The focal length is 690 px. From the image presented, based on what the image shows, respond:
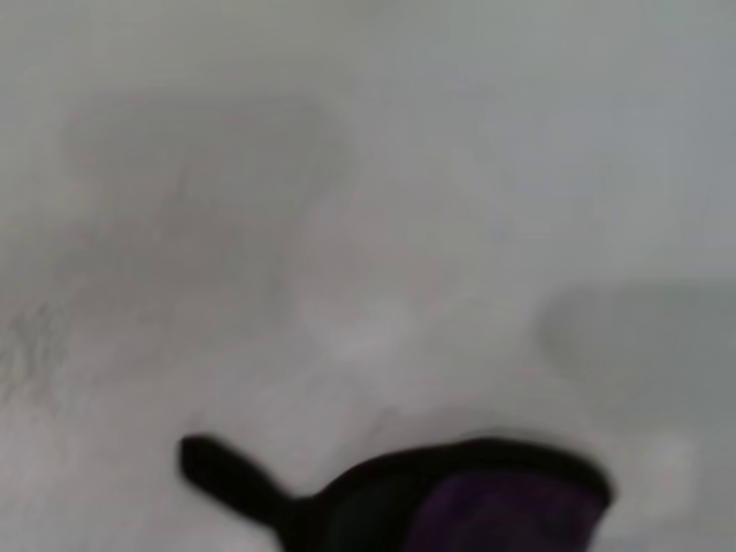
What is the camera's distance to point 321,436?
0.956 feet

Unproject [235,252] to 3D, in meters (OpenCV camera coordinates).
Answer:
(-0.060, -0.011, 0.299)

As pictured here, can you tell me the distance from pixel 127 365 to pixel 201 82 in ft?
0.41

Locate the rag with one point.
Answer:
(460, 506)

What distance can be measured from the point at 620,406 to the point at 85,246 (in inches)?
9.45

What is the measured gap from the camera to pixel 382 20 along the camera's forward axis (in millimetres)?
313

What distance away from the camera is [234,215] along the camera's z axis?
0.984 feet

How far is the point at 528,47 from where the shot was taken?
0.32 metres

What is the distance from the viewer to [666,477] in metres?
0.32

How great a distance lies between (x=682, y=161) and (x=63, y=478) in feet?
0.99

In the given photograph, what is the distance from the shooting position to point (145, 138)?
0.985 ft

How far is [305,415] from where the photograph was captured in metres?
0.29

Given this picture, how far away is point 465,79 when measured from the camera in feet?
1.04

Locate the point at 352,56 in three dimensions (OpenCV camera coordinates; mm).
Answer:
(-10, -98, 310)

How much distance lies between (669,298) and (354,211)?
5.89 inches
